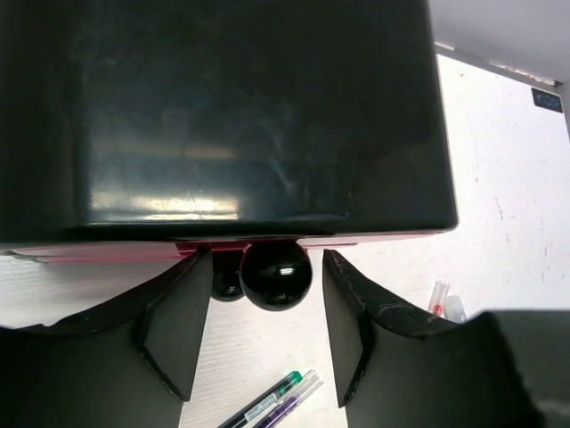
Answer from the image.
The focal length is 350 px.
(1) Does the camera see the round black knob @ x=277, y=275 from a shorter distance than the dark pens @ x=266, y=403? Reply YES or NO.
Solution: YES
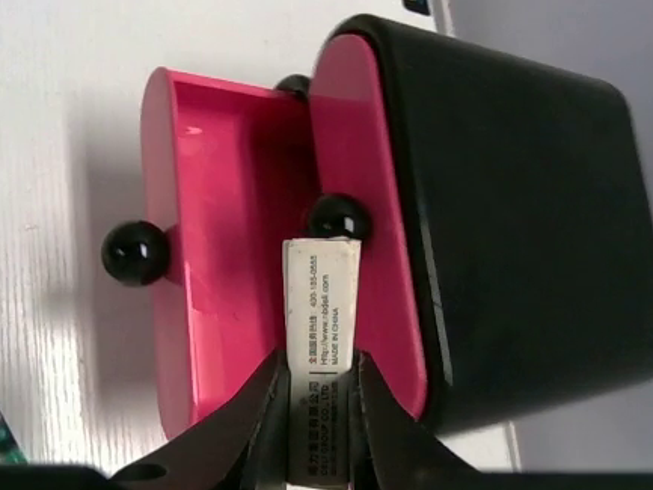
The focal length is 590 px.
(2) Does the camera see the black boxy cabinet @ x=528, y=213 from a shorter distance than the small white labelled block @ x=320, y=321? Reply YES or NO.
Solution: NO
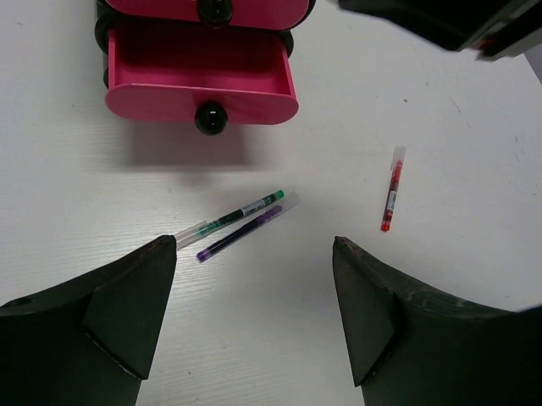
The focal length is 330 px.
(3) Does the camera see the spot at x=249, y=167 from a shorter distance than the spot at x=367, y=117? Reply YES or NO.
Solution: YES
